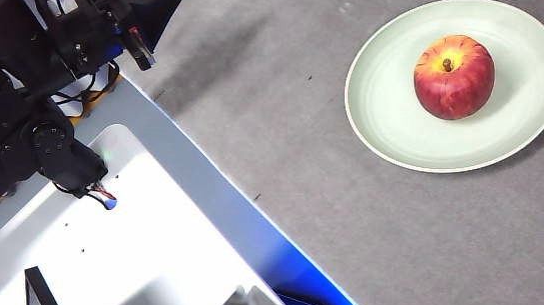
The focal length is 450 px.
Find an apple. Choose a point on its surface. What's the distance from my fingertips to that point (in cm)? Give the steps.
Where the fingertips would meet: pixel (247, 300), depth ≈ 13.4 cm
Apple: pixel (455, 75), depth ≈ 40.1 cm
Forward = object depth − fingertip depth = 40.1 − 13.4 = 26.7 cm
Right of the fingertips ≈ 18.4 cm
Down from the fingertips ≈ -14.8 cm
Total distance = √(forward² + right² + down²) = √(26.7² + 18.4² + (-14.8)²) = 35.6 cm
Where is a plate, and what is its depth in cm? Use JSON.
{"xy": [390, 95], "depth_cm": 49.3}
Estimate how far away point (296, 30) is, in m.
0.569
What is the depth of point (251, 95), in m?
0.560
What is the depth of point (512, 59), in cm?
45.4
